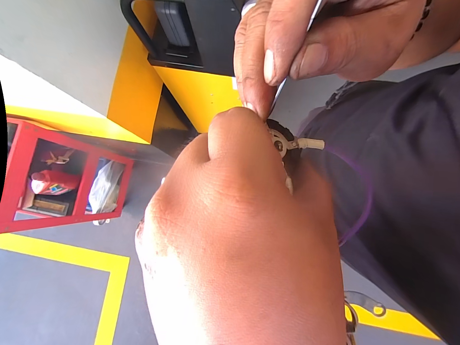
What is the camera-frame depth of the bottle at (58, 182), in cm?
84.4
